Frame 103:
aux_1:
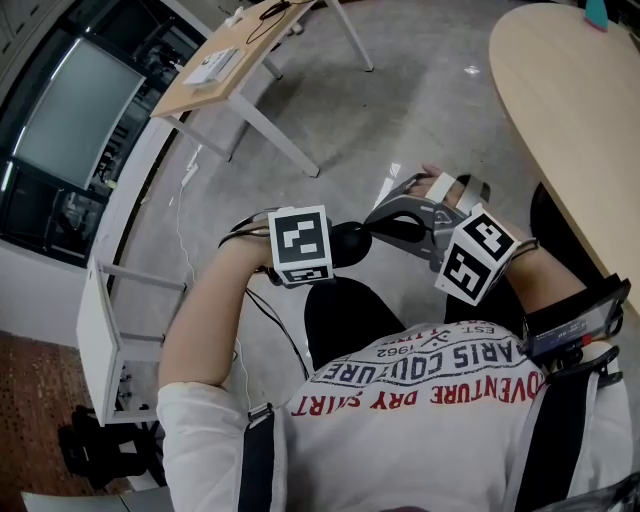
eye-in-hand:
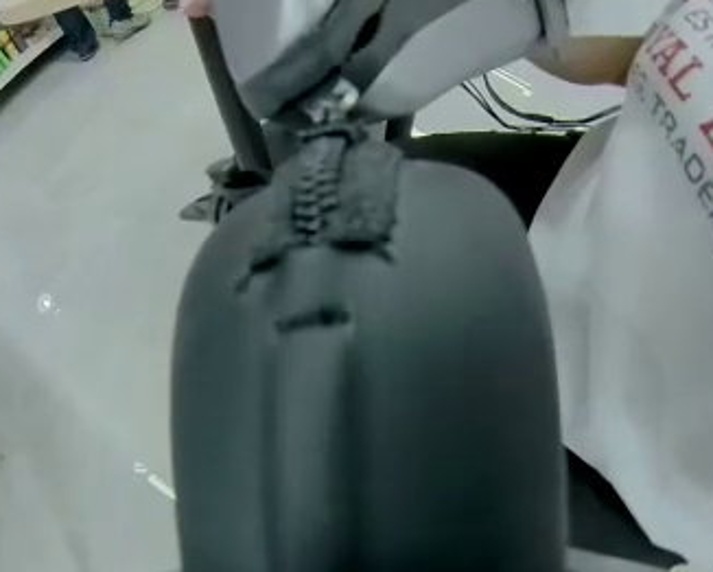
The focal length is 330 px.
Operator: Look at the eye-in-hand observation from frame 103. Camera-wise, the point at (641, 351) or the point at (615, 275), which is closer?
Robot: point at (641, 351)
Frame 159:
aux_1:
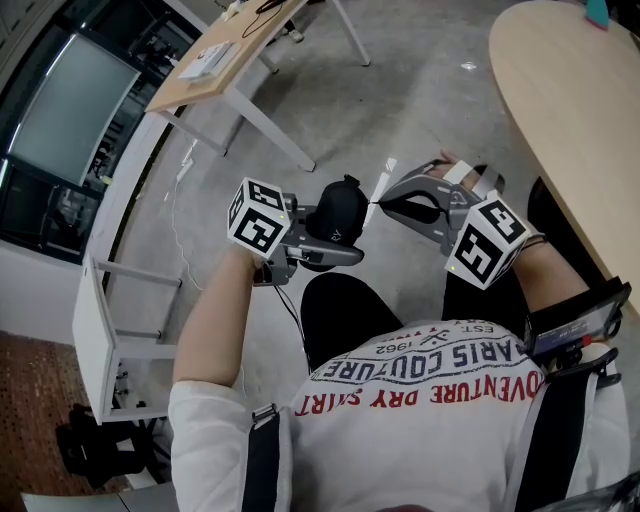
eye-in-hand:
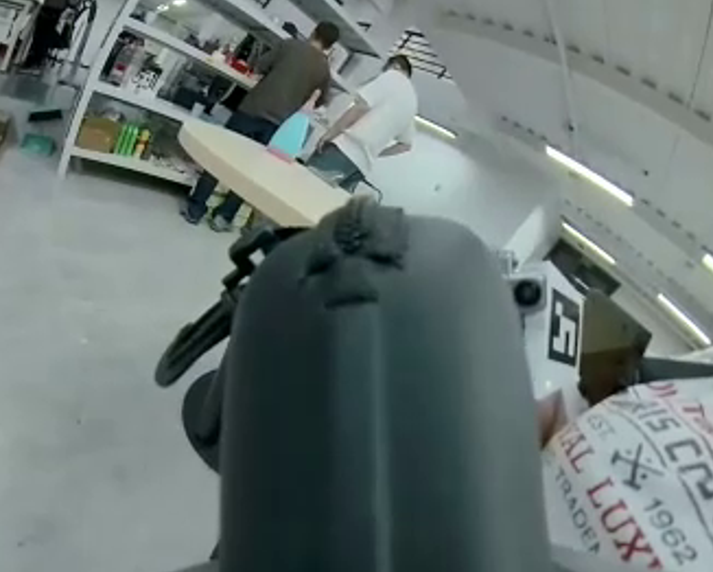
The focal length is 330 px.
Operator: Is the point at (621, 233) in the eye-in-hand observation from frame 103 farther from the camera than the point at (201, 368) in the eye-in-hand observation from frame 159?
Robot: No
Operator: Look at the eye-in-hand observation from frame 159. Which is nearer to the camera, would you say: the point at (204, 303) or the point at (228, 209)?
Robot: point at (204, 303)
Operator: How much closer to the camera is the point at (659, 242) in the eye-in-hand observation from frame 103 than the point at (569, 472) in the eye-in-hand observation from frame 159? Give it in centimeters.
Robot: 4.7
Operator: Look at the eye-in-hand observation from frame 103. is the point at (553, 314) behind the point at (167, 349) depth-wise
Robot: No
